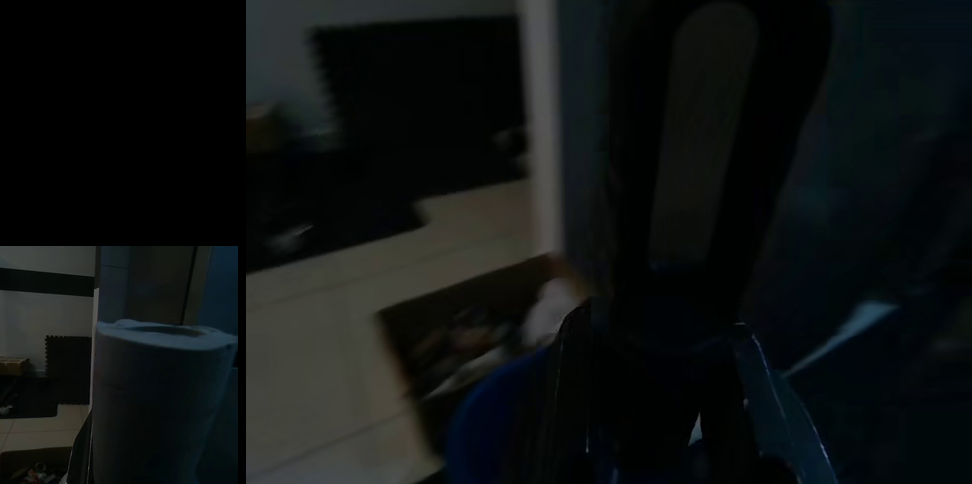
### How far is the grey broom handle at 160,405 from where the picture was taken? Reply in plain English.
The grey broom handle at 160,405 sits about 7cm away.

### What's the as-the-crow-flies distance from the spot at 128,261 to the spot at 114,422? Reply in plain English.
Best guess: 85cm.

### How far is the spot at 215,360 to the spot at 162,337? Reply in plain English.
roughly 2cm

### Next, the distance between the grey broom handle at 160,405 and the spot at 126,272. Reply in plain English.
Just about 85cm.

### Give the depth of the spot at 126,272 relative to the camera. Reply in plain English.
Estimated at 82cm.

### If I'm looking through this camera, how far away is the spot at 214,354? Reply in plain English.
Looks like 7cm.

